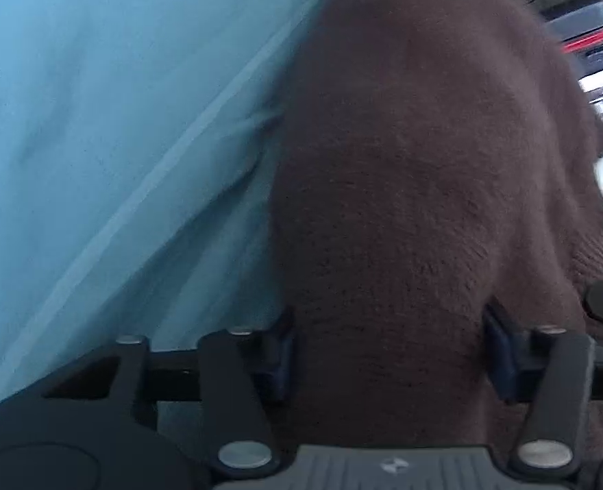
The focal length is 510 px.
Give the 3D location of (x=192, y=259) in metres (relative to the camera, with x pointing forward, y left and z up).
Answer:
(0.153, 0.033, -0.005)

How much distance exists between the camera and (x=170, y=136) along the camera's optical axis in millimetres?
155

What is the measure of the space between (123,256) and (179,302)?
0.84 inches

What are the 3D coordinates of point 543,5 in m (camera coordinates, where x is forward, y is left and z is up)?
(1.006, -0.554, 0.560)

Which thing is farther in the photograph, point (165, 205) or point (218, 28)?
point (218, 28)

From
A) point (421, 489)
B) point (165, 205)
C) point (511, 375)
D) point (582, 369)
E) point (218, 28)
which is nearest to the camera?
point (421, 489)

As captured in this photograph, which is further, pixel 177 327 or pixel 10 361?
pixel 177 327

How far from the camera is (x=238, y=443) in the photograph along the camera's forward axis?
0.229 ft

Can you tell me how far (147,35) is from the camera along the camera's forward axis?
15.6 cm

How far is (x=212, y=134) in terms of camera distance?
0.17m

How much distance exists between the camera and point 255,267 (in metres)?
0.17

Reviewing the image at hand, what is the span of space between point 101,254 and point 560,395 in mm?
115

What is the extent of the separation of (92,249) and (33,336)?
0.095 feet

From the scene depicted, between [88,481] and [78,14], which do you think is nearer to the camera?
[88,481]

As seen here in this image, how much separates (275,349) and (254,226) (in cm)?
7.3

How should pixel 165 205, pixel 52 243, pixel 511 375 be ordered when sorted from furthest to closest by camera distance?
pixel 165 205, pixel 52 243, pixel 511 375

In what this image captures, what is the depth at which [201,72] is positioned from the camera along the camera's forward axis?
6.67 inches

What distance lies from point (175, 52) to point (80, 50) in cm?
3.6

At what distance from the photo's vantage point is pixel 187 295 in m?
0.15

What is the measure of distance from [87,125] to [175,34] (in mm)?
51

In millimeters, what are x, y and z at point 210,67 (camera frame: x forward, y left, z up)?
(172, 34, 62)

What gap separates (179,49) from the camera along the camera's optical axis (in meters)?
0.16

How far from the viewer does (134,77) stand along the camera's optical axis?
15.0cm
